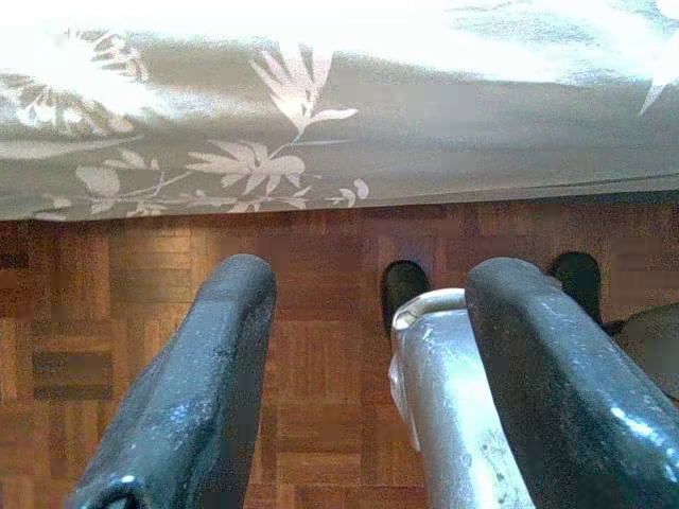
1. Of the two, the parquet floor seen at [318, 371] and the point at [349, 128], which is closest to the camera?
point at [349, 128]
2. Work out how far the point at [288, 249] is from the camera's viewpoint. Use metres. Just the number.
0.663
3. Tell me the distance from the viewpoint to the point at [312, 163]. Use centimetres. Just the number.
29.5
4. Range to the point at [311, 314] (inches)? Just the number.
26.2
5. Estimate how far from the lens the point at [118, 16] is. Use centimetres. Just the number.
21.5
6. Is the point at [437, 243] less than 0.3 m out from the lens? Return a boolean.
False
